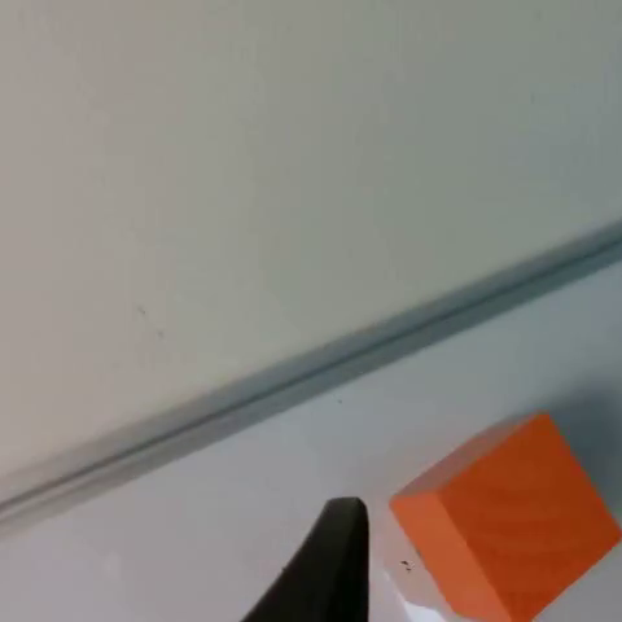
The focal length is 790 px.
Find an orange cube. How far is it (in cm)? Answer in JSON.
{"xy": [508, 520], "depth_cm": 24.7}
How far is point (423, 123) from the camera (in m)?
0.35
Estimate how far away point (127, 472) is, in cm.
26.9
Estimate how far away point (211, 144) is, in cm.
31.6
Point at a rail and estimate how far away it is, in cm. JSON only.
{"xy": [380, 342], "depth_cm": 31.1}
